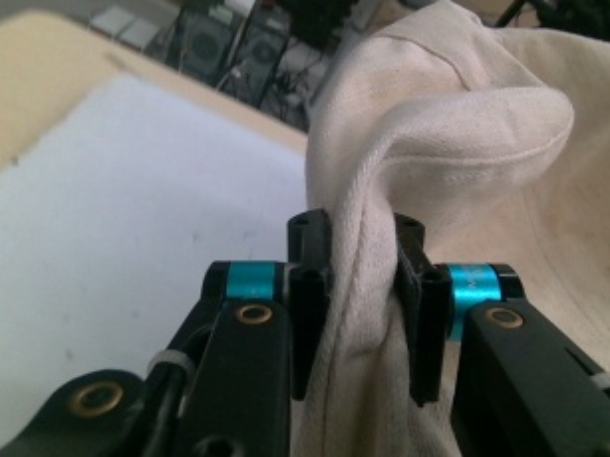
In this picture, how far from the camera is pixel (167, 58)? 137.6 cm
Of pixel (388, 291) and pixel (36, 136), which sits deeper in the scene? pixel (36, 136)
In this picture, how far from the camera is pixel (221, 281)? 8.4 cm
Is pixel (366, 406) set back farther from the camera than pixel (277, 227)? Write 1 for yes and 0 for no. 0
What distance separates pixel (239, 68) from the camera? 151.4 cm
Give the 3D distance separating pixel (221, 281) and pixel (366, 406). 3.8 cm
